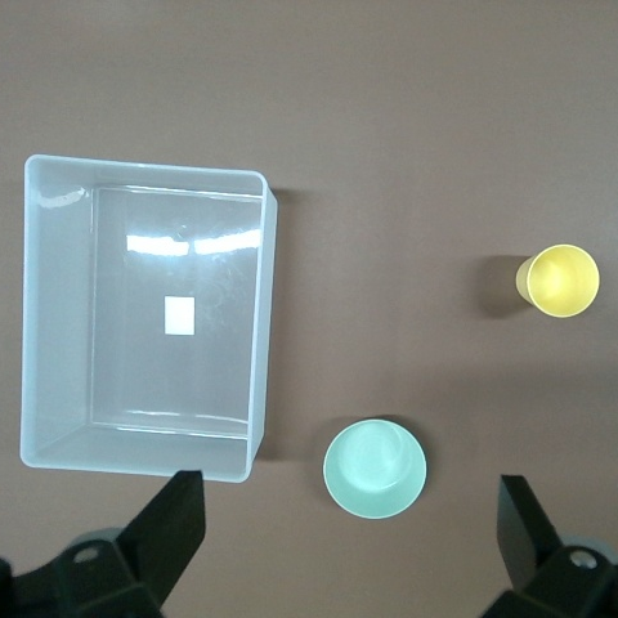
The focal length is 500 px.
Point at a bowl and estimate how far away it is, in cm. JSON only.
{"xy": [375, 469], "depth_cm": 62.4}
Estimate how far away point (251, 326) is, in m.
0.609
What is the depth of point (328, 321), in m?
0.609
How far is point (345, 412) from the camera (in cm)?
61.8
